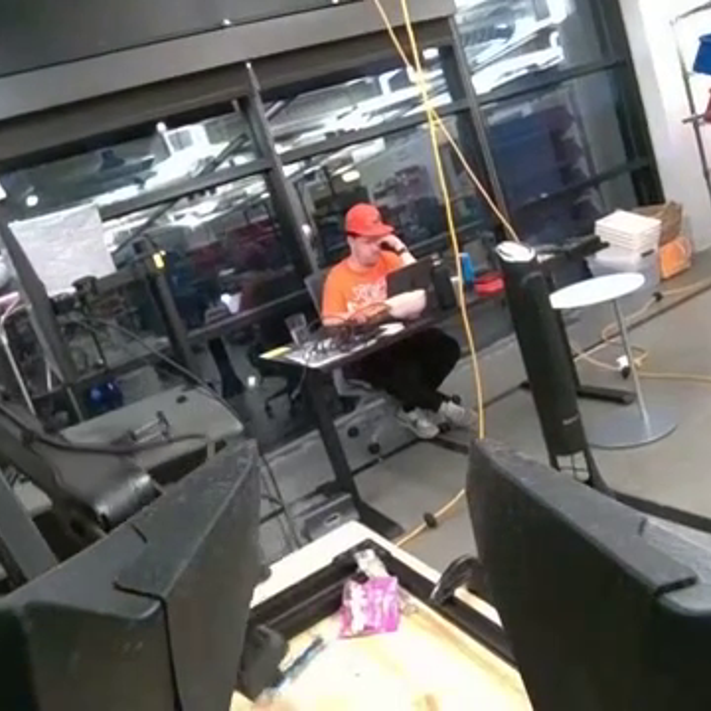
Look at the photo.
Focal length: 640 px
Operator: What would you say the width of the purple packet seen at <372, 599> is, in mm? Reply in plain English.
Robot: The purple packet seen at <372, 599> measures 69 mm across.
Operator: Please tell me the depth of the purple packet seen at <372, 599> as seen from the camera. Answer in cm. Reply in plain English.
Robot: Measured from the camera, the purple packet seen at <372, 599> is 75.2 cm away.
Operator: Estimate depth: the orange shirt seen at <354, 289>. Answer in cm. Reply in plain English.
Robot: The distance between the lens and the orange shirt seen at <354, 289> is 324.3 cm.
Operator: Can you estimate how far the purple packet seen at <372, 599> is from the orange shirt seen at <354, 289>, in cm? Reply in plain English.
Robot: Going straight from the orange shirt seen at <354, 289> to the purple packet seen at <372, 599> covers 257.2 cm.
